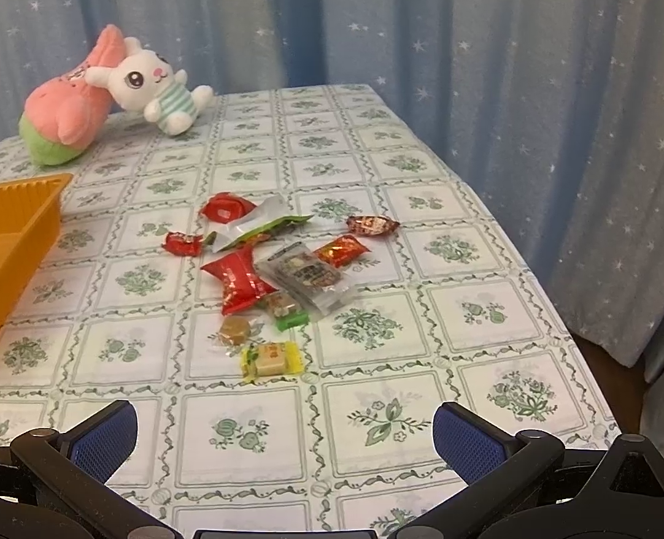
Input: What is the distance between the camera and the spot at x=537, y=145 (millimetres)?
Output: about 881 millimetres
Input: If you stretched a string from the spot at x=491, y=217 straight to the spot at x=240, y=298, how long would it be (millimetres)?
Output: about 285 millimetres
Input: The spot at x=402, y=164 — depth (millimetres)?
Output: about 570 millimetres
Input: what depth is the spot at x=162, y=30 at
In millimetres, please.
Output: about 830 millimetres
